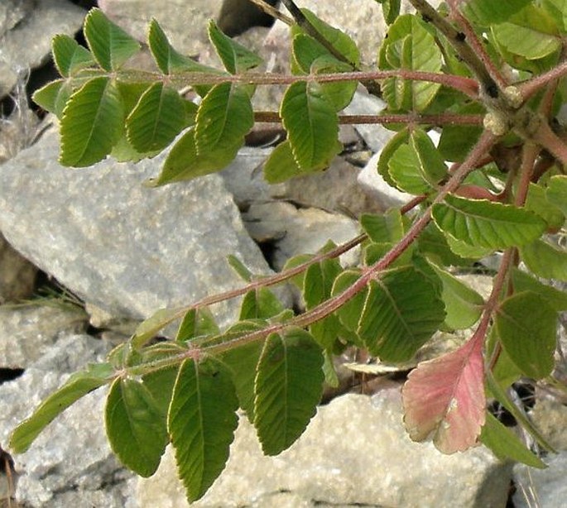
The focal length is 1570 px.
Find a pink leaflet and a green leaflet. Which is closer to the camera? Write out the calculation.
Pink leaflet: at (447, 399), depth ≈ 45.0 cm
Green leaflet: at (202, 424), depth ≈ 39.6 cm
Compare the depths: 39.6 < 45.0
Answer: green leaflet
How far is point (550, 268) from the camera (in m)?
0.488
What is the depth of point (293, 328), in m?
0.404
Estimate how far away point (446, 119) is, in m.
0.463
